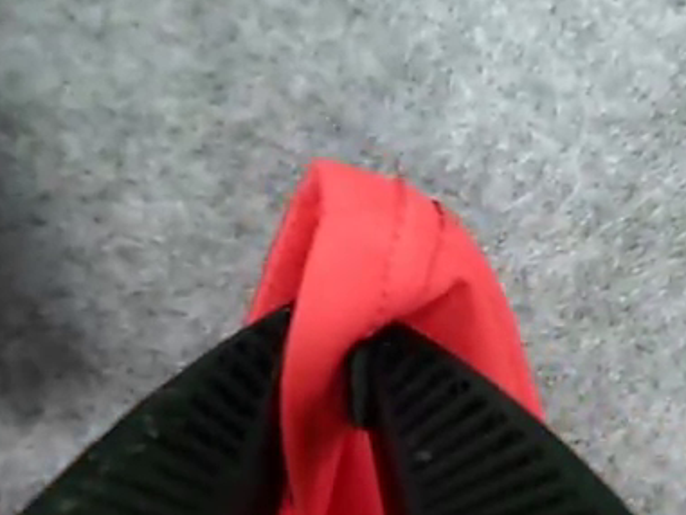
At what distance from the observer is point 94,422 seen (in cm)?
12.4

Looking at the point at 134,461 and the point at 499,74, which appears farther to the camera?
the point at 499,74

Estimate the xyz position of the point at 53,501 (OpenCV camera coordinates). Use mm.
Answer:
(-29, 24, 87)

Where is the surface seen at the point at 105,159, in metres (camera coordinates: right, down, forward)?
(-0.032, -0.013, 0.112)

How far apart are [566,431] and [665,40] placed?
6.3 centimetres

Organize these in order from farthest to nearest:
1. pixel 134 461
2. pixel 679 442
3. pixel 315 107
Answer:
pixel 679 442 > pixel 315 107 > pixel 134 461

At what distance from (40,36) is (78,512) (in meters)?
0.06

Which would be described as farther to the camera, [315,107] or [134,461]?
[315,107]

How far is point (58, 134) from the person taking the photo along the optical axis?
0.363ft

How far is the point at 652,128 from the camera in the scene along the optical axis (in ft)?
0.39

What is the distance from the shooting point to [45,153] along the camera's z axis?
0.11 metres

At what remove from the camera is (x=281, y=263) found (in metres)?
0.12

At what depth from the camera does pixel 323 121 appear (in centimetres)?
11.4

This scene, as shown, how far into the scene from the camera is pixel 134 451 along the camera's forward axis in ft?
0.31

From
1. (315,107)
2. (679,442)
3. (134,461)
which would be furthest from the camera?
(679,442)

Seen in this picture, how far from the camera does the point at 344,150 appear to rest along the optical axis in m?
0.12

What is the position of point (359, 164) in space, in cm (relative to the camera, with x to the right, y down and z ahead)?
(0.2, -1.3, 11.7)

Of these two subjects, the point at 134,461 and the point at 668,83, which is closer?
the point at 134,461

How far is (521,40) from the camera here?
0.11 meters

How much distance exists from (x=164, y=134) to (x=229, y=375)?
1.33 inches

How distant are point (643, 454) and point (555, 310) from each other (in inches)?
1.19

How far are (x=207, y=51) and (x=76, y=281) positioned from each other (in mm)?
37
